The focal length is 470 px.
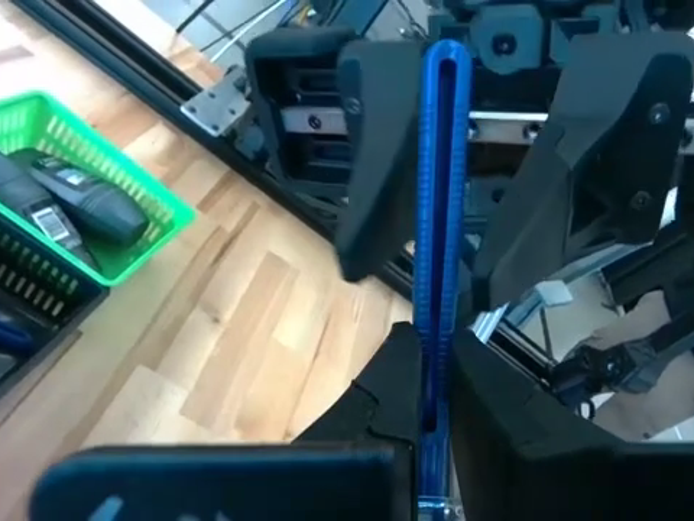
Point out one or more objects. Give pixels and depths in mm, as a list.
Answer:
- green basket (172,219): 418 mm
- thin blue stick (438,217): 93 mm

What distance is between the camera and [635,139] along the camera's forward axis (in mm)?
113

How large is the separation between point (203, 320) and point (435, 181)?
1.222 feet

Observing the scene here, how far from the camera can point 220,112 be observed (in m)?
0.573

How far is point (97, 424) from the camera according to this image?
32.7cm

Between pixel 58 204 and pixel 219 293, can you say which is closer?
pixel 58 204

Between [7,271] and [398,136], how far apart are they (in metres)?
0.317

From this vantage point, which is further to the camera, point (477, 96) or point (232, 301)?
point (232, 301)

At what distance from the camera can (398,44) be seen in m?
0.137

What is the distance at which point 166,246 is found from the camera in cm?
45.0

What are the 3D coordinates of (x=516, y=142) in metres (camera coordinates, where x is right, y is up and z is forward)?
(0.054, 0.038, 0.146)

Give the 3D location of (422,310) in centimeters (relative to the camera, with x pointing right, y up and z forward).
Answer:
(1.6, -1.0, 9.6)

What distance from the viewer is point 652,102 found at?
0.107 m

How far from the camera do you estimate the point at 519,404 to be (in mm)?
66

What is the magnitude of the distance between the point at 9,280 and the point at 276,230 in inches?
10.91

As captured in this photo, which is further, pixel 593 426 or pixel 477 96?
pixel 477 96

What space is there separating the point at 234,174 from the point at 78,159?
7.51 inches

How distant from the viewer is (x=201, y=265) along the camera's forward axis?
0.463 metres
